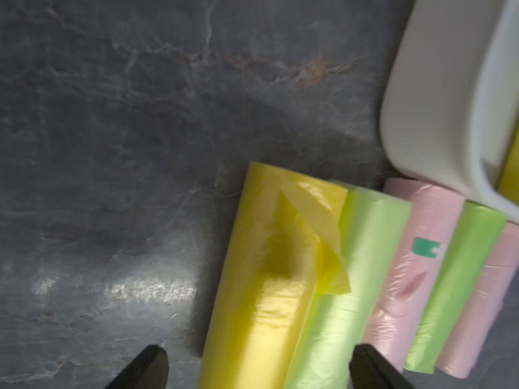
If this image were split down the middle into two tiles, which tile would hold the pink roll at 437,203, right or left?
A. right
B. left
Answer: A. right
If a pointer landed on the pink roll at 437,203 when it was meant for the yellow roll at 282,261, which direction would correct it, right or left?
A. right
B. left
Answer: B. left
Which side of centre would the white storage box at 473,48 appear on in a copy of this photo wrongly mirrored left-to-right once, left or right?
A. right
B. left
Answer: B. left
